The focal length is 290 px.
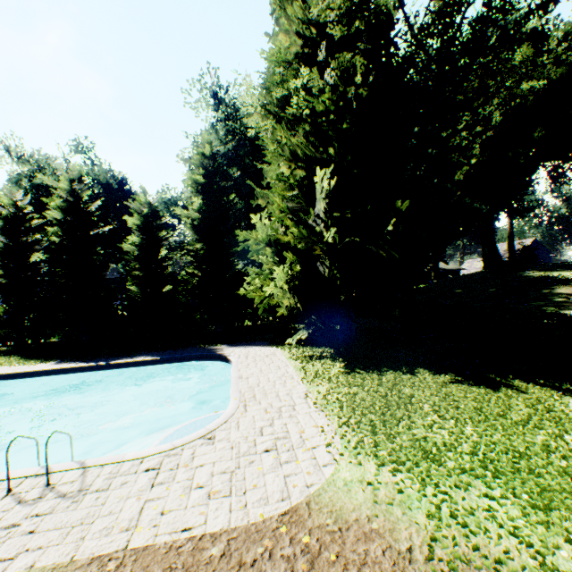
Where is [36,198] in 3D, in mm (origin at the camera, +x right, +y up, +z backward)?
(-28960, 10102, -33156)

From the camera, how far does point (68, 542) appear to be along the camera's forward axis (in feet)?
14.3

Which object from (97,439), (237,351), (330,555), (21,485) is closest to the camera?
(330,555)

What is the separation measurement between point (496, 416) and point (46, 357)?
22.6 m

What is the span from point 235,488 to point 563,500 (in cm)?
539

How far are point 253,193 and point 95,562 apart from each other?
35.3 metres

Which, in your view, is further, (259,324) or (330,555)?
(259,324)

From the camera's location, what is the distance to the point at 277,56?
15453 mm

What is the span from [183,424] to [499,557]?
23.6 feet

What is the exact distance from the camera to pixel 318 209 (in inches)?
516

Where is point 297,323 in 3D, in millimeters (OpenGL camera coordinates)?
(1040, -3453, -26625)

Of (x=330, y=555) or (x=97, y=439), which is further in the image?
(x=97, y=439)

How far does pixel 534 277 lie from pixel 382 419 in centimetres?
2969

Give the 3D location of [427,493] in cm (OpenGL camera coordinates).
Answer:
(243, -356, -490)

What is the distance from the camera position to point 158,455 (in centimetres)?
652

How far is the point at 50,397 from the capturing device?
1501 cm

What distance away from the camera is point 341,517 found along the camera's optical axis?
14.9 feet

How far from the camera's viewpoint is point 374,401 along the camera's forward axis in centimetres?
862

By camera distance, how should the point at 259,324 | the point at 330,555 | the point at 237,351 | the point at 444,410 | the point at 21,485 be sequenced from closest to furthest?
the point at 330,555
the point at 21,485
the point at 444,410
the point at 237,351
the point at 259,324

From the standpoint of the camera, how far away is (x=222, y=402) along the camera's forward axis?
14164 millimetres

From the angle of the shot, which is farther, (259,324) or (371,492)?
(259,324)

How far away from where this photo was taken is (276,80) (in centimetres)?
1672

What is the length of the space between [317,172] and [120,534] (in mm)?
11763
